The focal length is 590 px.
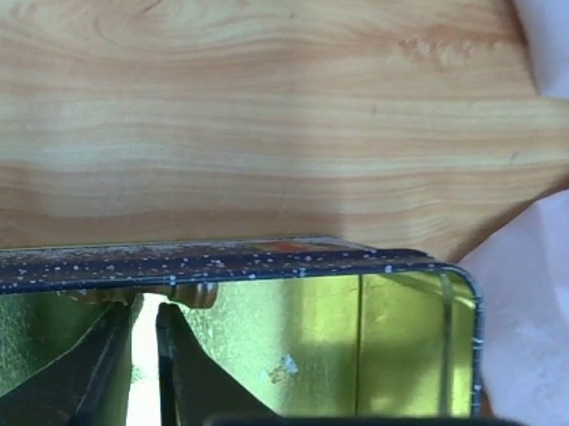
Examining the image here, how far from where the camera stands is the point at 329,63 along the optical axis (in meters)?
0.194

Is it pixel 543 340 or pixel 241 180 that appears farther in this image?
pixel 543 340

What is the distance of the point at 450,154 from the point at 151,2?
114 mm

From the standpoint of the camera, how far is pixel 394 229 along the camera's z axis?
0.690 feet

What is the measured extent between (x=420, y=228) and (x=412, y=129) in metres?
0.034

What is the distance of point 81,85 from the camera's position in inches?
6.20

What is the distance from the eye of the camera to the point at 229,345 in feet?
0.588

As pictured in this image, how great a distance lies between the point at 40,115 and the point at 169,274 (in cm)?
6.5

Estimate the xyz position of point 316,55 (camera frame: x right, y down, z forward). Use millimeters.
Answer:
(9, -49, 192)

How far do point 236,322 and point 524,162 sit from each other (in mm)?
125

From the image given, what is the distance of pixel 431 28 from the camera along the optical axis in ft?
0.693

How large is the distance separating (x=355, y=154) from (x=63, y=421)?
0.481 ft

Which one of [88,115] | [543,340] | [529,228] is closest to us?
[88,115]

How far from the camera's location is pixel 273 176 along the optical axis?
7.38 inches

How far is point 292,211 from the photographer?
192 mm

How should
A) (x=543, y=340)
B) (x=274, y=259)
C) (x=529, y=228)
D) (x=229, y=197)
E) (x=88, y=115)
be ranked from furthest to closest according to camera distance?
(x=529, y=228), (x=543, y=340), (x=229, y=197), (x=88, y=115), (x=274, y=259)

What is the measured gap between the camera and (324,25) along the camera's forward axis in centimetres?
19.2

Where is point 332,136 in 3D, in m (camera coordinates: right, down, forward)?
(0.014, -0.024, 0.196)

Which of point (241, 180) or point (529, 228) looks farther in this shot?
point (529, 228)

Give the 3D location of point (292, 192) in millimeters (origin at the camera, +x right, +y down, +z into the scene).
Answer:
(2, -6, 191)

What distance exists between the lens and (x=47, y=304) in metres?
0.154

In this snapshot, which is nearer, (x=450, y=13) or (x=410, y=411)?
(x=410, y=411)

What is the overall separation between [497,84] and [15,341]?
0.182 m
